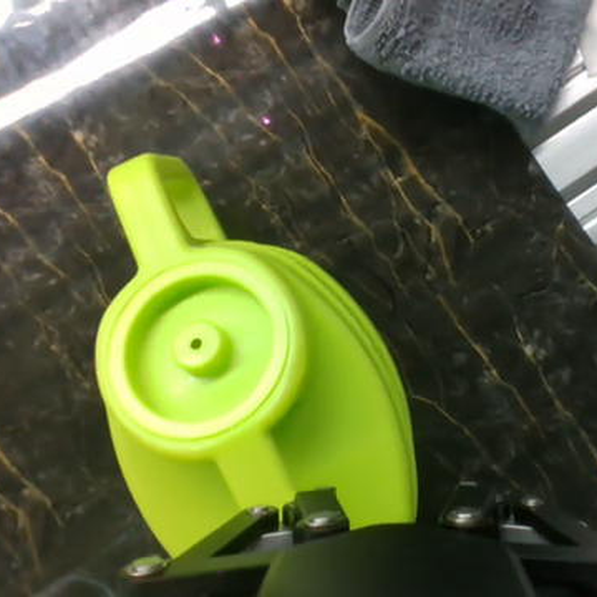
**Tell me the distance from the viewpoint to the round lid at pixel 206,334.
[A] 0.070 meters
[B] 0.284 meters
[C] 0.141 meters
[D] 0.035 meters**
[B]

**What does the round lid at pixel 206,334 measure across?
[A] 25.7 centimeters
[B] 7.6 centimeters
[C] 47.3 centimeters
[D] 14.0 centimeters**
[B]

